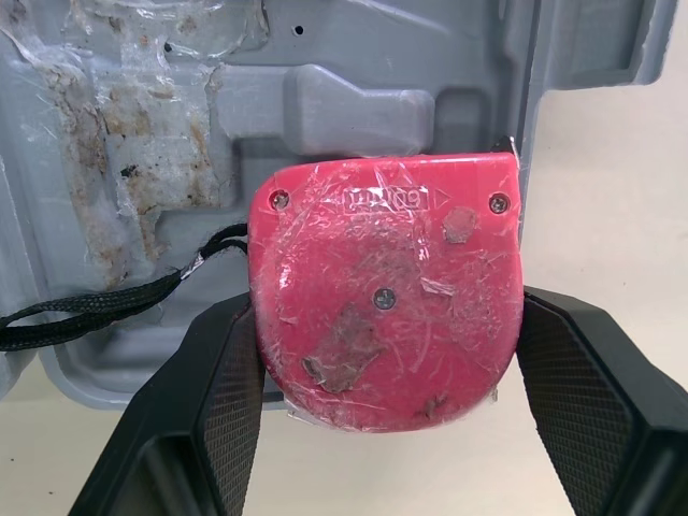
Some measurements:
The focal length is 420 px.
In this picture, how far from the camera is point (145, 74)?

Around 100 millimeters.

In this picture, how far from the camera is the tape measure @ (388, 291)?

Around 86 millimeters.

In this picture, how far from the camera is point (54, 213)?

Around 100 millimeters.

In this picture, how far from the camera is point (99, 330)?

Around 110 millimeters.

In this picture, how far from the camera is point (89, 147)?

Around 100 millimeters.

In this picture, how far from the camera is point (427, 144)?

Around 104 millimeters.

